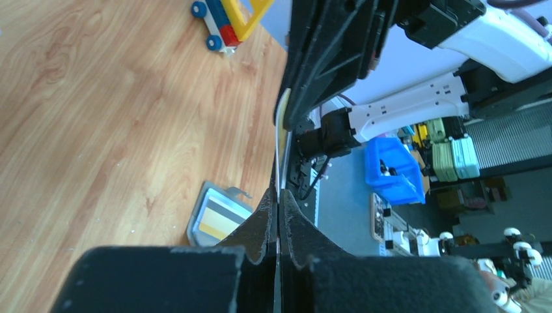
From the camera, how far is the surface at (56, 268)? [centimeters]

About 27.3 centimeters from the camera.

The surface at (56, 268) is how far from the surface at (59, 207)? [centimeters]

My estimate is 6.0 centimeters.

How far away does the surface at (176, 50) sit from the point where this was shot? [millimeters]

I'd estimate 456 millimeters.

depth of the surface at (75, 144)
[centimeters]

Depth: 31.2 centimeters.

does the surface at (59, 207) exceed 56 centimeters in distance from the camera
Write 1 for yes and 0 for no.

0

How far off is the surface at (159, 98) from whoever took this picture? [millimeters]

Depth: 410 millimeters.

